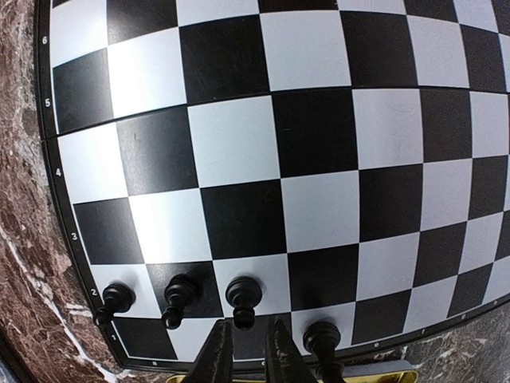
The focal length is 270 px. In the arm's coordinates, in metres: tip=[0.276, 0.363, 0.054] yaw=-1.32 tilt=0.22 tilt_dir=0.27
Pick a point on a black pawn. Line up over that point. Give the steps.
Black pawn: pixel (243, 294)
Where the gripper would land: (249, 310)
Offset right in the image ≈ -0.002 m
Offset up in the image ≈ 0.007 m
Image right, in the arm's axes = (cos(yaw), sin(yaw)) = (cos(-1.32), sin(-1.32)) = (0.248, -0.969)
Image up, in the arm's axes = (-sin(yaw), cos(yaw)) = (0.969, 0.248)
Move = offset right × image right + offset up × image up = -0.002 × (0.248, -0.969) + 0.007 × (0.969, 0.248) = (0.006, 0.004) m
New position = tip + move = (0.276, 0.363) + (0.006, 0.004) = (0.282, 0.367) m
Length of the move = √(0.006² + 0.004²) = 0.007 m
Lined up before moving (within 0.02 m)? 0.007 < 0.02, so yes
